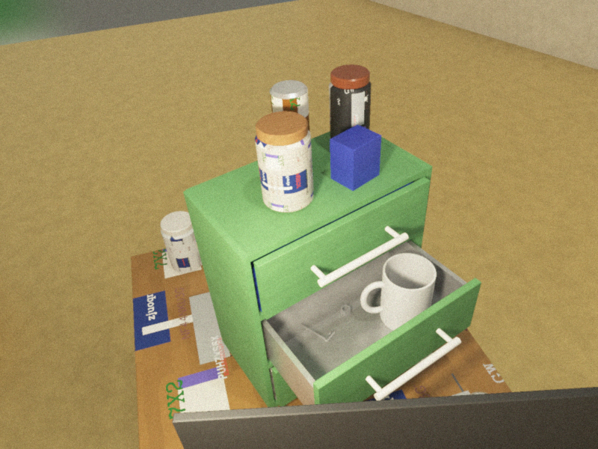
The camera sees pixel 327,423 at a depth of 39.8 cm.
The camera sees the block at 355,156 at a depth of 67.2 cm.
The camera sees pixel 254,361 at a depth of 79.5 cm.
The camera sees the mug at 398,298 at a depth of 74.7 cm.
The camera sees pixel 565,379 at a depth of 164.1 cm.
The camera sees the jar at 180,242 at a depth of 105.4 cm.
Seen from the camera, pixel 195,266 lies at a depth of 111.2 cm.
